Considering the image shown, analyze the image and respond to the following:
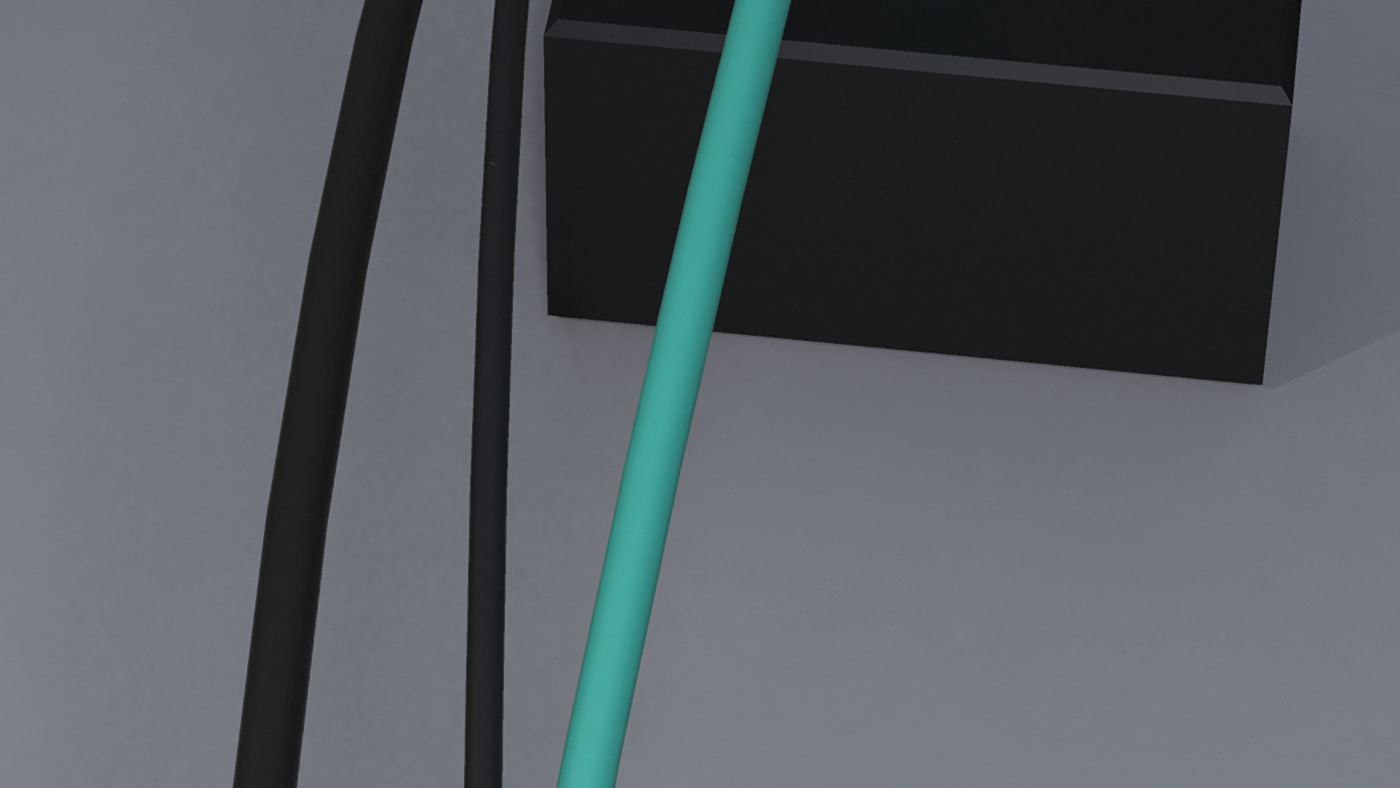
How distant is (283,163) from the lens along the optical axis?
3.070ft

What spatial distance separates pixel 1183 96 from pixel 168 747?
183mm

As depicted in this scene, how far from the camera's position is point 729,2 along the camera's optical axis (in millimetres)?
869

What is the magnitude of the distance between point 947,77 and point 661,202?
0.178 feet

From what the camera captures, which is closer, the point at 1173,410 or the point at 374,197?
the point at 374,197

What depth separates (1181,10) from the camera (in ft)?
2.85

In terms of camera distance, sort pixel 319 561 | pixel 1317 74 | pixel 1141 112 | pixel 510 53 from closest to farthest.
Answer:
pixel 319 561, pixel 510 53, pixel 1141 112, pixel 1317 74

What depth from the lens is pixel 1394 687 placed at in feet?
2.79

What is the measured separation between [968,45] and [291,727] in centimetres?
32.4

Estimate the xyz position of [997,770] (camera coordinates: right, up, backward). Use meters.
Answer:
(0.044, -0.056, -0.838)

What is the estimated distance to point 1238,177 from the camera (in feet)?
2.84

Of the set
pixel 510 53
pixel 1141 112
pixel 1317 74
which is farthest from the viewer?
pixel 1317 74

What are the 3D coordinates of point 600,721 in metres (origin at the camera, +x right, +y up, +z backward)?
(-0.010, -0.033, -0.562)

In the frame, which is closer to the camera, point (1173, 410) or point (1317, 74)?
point (1173, 410)

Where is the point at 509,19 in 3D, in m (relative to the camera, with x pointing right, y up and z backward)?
(-0.021, 0.041, -0.619)

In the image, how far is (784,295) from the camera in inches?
35.30

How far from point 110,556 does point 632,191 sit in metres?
0.10

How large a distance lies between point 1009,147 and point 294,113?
139 millimetres

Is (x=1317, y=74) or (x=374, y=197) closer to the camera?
(x=374, y=197)

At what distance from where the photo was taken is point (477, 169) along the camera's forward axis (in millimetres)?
935

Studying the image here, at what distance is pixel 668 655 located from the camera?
2.805 feet

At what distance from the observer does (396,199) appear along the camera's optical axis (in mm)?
929

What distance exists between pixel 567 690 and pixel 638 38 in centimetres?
10.1
